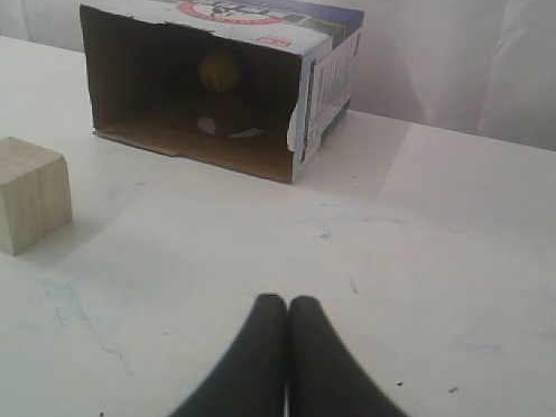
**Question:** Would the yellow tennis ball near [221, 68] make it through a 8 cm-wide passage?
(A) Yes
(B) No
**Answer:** A

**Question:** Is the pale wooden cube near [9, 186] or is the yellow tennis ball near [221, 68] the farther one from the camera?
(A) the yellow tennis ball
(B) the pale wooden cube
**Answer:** A

